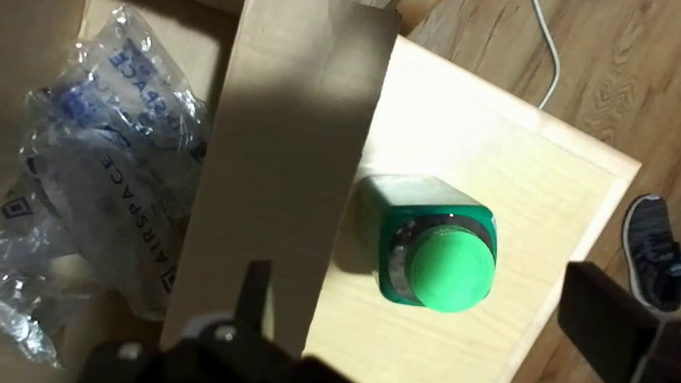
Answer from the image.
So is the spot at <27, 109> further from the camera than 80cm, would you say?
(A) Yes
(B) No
(B) No

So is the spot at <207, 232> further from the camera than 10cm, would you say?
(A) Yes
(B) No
(A) Yes

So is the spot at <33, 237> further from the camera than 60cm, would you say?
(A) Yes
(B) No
(B) No

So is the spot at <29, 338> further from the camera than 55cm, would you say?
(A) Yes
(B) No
(B) No

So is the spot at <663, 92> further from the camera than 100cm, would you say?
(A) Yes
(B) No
(A) Yes

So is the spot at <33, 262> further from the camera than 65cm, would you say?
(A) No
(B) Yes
(A) No

